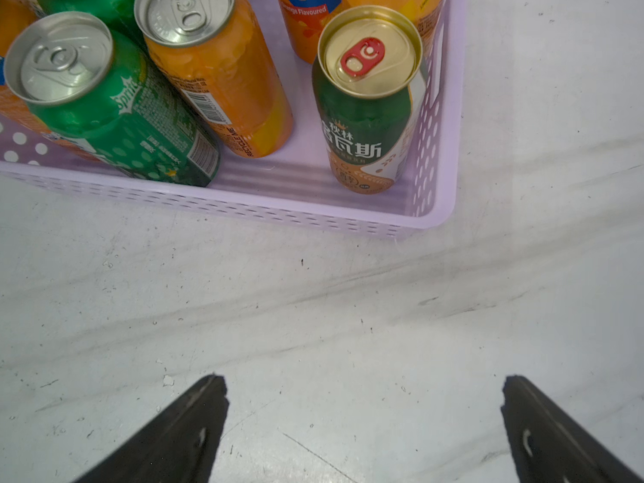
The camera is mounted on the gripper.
Q: In the wrist view, how should the gripper be shifted to sit in line with the orange can at x=196, y=19?
A: Left 0.092 meters / up 0.111 meters
Q: Relative to the hand, does the lilac basket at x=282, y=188 fall on the left or right?
A: Left
Q: Tell me the distance between the camera and the lilac basket.
A: 0.254 meters
Q: Estimate how far the dark green can at x=87, y=82 sits to the left or right of the gripper tips.
A: Left 0.142 meters
Q: How far forward is the dark green can at x=87, y=82, measured from the fingertips along where the gripper points?
A: 0.097 meters
